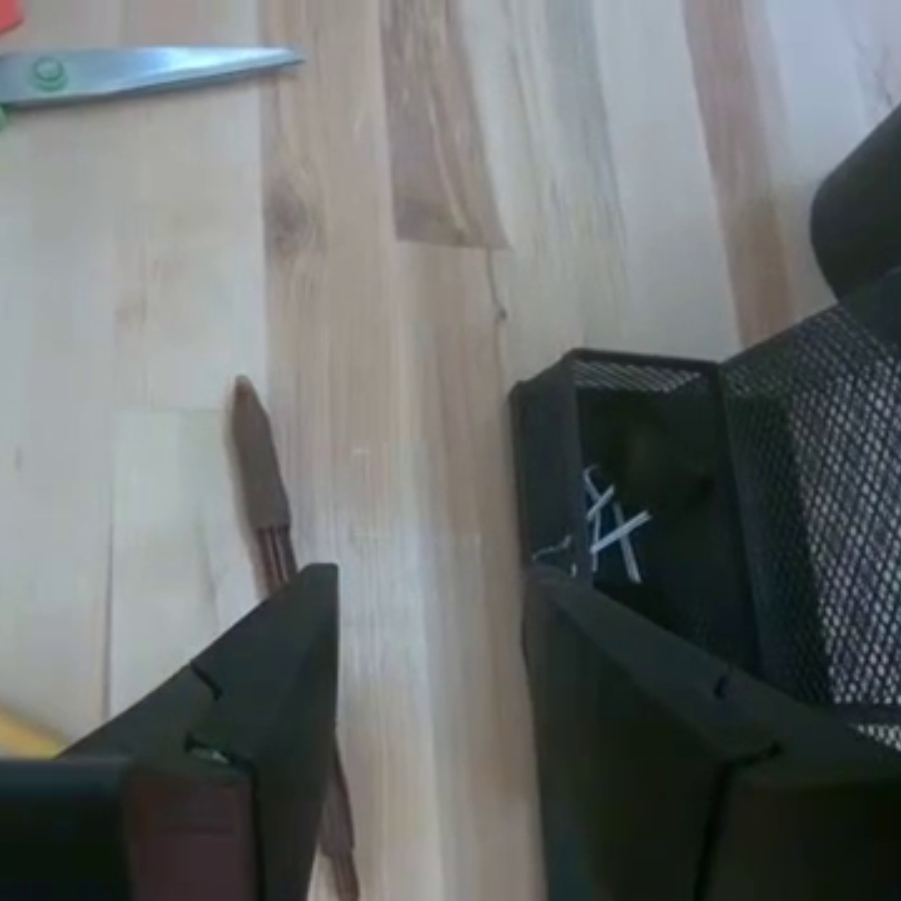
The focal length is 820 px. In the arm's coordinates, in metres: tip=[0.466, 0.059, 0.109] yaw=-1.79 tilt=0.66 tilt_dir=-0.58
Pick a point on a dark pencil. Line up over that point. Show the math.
Dark pencil: pixel (266, 501)
Going straight down, the gripper lands at: (272, 631)
Error right in the picture ~ -0.004 m
Error up in the picture ~ 0.035 m
Picture right, in the arm's axes = (cos(yaw), sin(yaw)) = (cos(-1.79), sin(-1.79)) = (-0.217, -0.976)
Picture up, in the arm's axes = (-sin(yaw), cos(yaw)) = (0.976, -0.217)
Move = error right * picture right + error up * picture up = -0.004 * (-0.217, -0.976) + 0.035 * (0.976, -0.217) = (0.035, -0.004) m
Goal = tip + move = (0.466, 0.059) + (0.035, -0.004) = (0.501, 0.055) m
Distance to move = sqrt(0.035**2 + (-0.004)**2) = 0.035 m
Lined up before moving (within 0.02 m)? 0.035 >= 0.02, so no
